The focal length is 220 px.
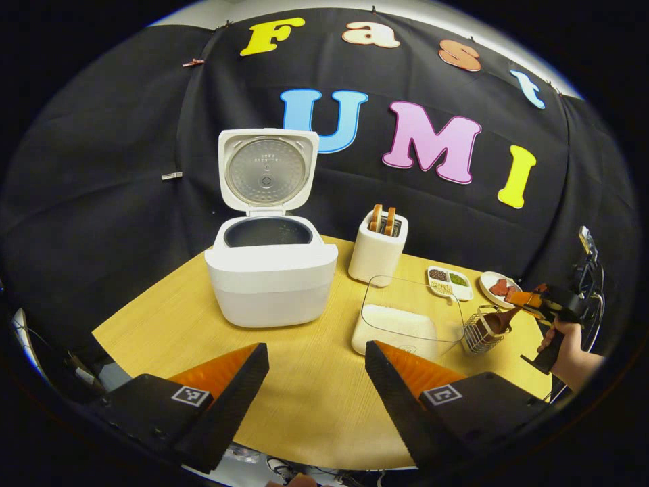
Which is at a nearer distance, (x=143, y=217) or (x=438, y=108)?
(x=438, y=108)

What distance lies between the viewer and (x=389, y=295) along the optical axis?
1.796 ft

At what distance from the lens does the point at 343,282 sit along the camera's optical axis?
23.08 inches

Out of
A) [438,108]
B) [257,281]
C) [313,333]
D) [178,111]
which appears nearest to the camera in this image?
[257,281]

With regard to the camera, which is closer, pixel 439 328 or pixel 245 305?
pixel 245 305

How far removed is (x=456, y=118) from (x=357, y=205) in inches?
21.92

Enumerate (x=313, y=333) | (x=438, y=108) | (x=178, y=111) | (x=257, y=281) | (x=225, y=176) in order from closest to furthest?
(x=257, y=281), (x=313, y=333), (x=225, y=176), (x=438, y=108), (x=178, y=111)

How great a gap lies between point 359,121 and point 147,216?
37.89 inches

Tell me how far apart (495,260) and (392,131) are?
0.73 m

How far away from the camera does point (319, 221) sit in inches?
33.68

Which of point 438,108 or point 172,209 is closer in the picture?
point 438,108

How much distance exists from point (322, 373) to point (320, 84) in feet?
3.26

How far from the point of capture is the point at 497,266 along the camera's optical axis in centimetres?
72.7

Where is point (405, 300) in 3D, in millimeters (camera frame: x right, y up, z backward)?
(220, -171, -532)

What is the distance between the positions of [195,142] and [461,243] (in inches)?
48.65

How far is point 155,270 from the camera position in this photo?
0.78 m

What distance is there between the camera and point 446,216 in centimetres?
72.2

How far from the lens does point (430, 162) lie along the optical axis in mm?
653

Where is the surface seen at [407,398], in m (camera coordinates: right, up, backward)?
(0.041, -0.082, -0.071)

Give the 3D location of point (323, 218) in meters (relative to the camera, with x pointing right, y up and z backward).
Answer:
(-0.004, 0.111, -0.847)

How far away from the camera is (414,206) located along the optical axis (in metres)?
0.74

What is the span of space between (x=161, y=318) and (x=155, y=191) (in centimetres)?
67.4

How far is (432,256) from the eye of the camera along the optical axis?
79.9 centimetres
